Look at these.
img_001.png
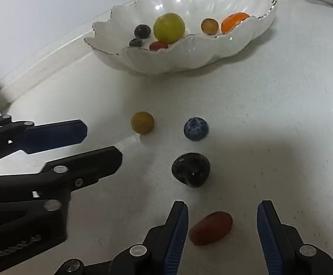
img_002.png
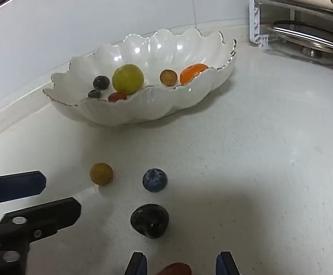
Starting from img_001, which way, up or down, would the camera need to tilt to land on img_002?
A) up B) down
A
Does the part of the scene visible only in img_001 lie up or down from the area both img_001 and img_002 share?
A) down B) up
A
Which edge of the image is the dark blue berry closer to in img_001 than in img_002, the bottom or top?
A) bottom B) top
B
